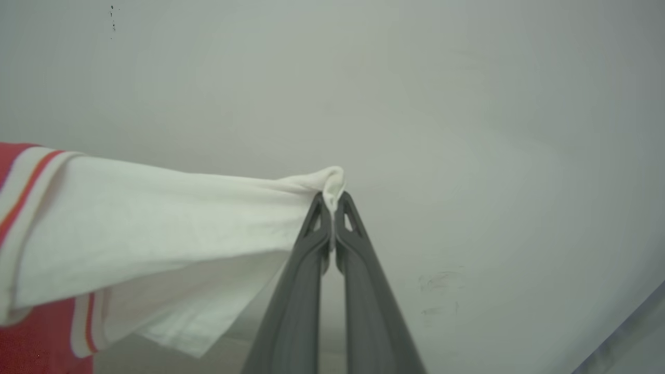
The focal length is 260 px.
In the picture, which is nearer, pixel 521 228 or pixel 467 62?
pixel 467 62

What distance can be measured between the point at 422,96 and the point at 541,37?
188mm

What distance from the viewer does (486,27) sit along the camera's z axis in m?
0.36

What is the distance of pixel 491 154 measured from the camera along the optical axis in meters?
0.44

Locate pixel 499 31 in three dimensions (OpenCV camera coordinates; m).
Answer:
(0.243, -0.222, 0.359)

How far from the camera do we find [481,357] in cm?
68.7

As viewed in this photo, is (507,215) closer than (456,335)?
Yes

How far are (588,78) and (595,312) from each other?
1.683 ft

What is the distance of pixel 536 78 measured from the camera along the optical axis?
1.259 feet

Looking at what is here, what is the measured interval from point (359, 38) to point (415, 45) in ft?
0.28

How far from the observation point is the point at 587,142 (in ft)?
1.40

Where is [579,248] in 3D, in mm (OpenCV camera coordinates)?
(536, 140, 527)

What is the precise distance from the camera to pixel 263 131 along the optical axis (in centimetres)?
43.0

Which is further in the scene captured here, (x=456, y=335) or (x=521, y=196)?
(x=456, y=335)

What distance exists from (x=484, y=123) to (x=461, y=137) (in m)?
0.04

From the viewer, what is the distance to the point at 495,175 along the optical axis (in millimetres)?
456

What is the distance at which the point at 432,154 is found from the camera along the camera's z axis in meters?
0.44
